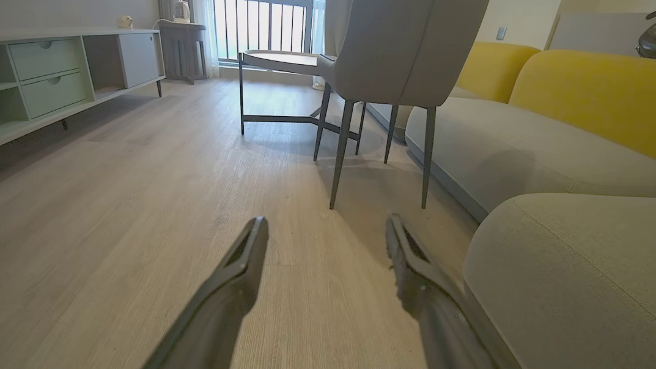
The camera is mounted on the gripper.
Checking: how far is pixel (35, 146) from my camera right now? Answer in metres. around 1.47m
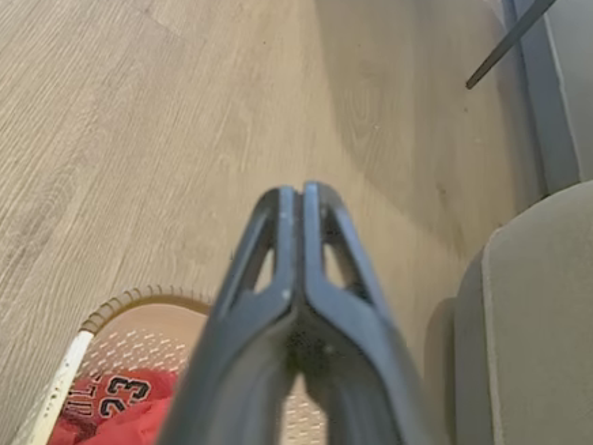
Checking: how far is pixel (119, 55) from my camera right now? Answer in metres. around 0.74m
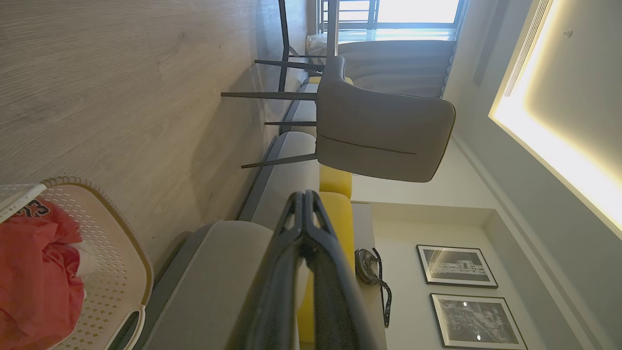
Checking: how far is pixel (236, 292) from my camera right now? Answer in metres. around 0.57m
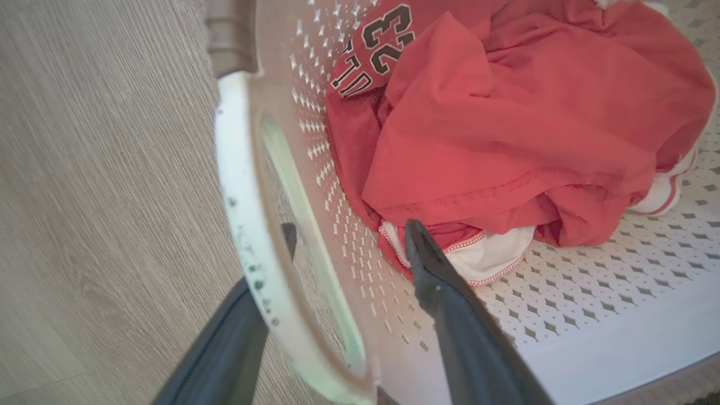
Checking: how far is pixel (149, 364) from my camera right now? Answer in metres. around 0.27m
